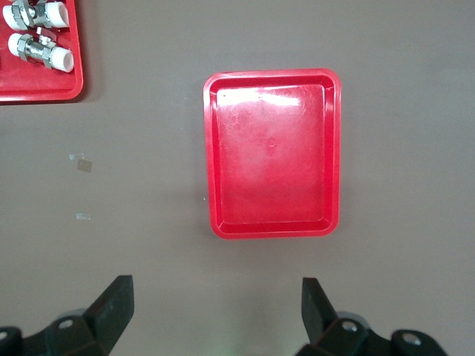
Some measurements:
The plain red tray at [272, 120] measures 0.26 m across.
From the plain red tray at [272, 120] to the white component at [61, 55] it is 0.42 m.
The image puts the plain red tray at [272, 120] at a depth of 0.58 m.
